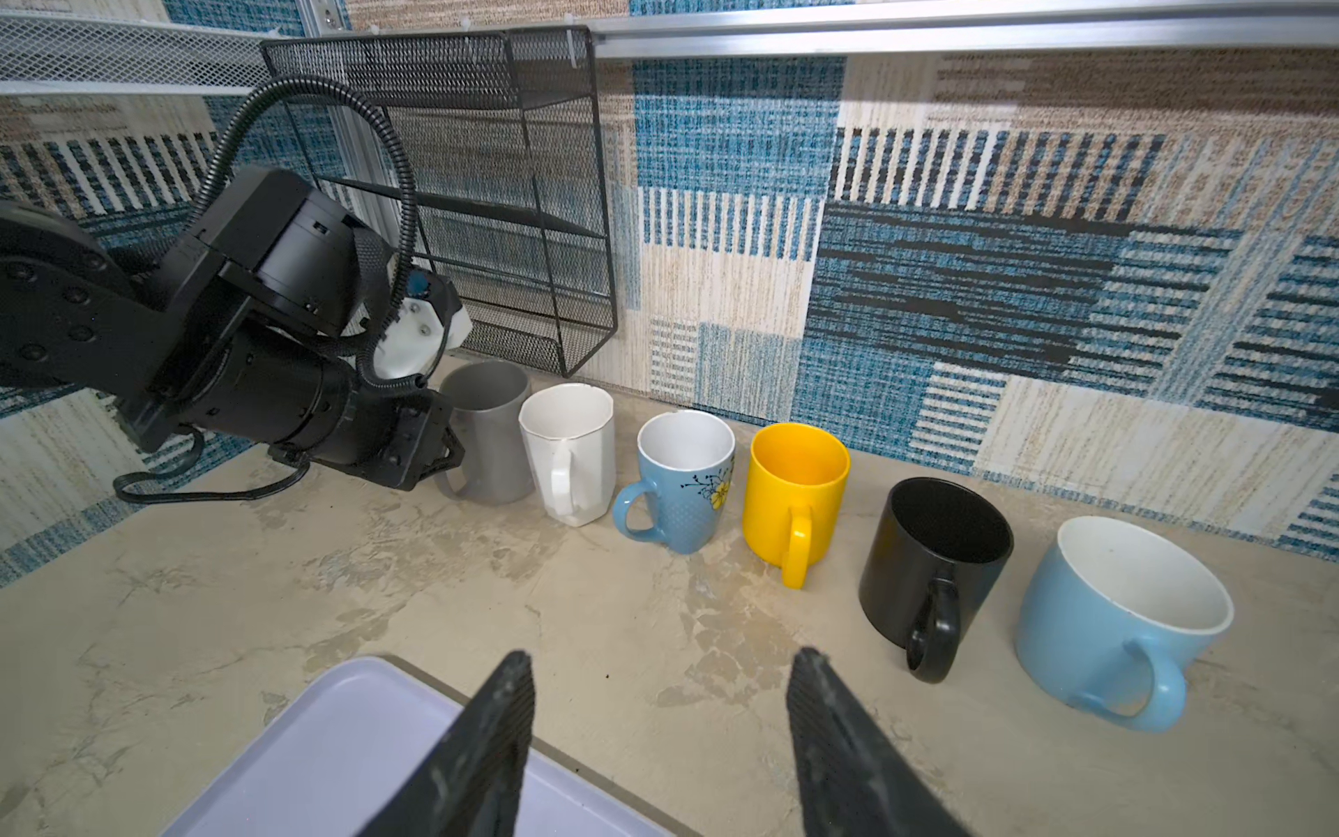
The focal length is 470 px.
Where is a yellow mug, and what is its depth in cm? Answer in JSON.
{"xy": [802, 460], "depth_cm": 43.3}
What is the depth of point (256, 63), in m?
0.539
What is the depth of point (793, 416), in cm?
60.9
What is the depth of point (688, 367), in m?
0.643
